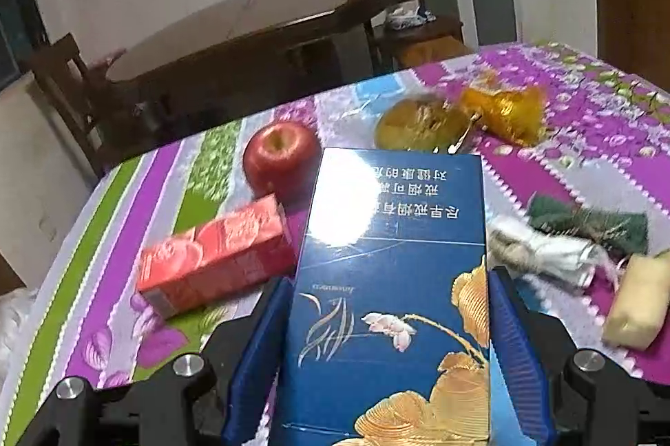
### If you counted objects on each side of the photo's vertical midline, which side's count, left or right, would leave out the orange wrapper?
Left

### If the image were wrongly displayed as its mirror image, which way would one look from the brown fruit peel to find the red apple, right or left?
Right

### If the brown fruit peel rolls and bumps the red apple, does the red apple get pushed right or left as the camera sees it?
Left

